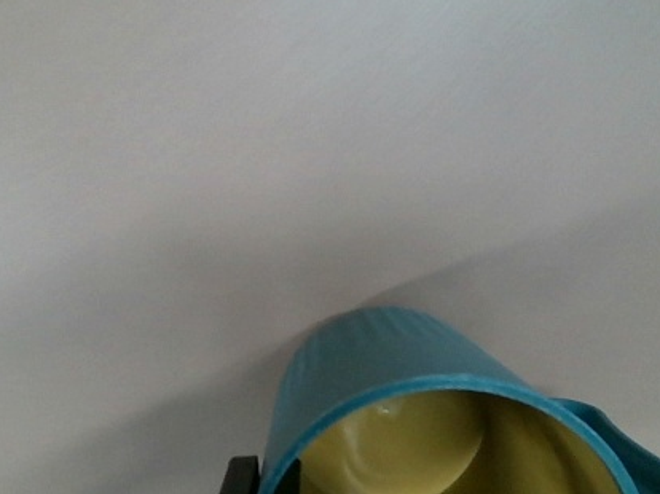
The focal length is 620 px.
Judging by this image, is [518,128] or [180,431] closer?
[518,128]

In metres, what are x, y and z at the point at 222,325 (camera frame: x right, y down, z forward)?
(-0.040, 0.029, 0.226)

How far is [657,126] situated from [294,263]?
13.2 centimetres

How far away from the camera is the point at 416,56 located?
0.208 m

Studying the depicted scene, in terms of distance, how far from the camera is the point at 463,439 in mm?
208

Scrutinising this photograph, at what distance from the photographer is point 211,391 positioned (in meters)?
0.232

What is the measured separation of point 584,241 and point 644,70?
0.195 ft

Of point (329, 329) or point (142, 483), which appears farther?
point (142, 483)

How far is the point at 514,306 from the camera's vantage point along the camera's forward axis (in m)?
0.225

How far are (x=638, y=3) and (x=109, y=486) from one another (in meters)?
0.259

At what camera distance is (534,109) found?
21.2cm

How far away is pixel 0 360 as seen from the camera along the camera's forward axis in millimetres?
229

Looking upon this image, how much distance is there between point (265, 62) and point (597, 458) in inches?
6.02

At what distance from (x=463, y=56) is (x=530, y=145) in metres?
0.038

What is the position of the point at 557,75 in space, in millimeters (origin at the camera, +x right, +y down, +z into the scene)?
(75, -57, 209)

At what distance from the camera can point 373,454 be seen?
0.207 m

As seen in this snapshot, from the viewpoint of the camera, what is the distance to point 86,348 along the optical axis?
22.8 centimetres

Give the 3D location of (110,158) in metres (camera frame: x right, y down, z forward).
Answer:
(-0.077, -0.031, 0.214)

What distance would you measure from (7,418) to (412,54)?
204 millimetres

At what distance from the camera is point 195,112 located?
8.31 inches
